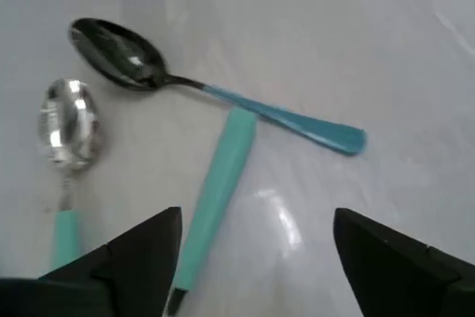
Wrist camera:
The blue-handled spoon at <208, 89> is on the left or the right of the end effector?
left
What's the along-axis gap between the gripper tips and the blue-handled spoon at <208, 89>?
4.6 in
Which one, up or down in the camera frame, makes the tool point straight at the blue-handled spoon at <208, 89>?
up
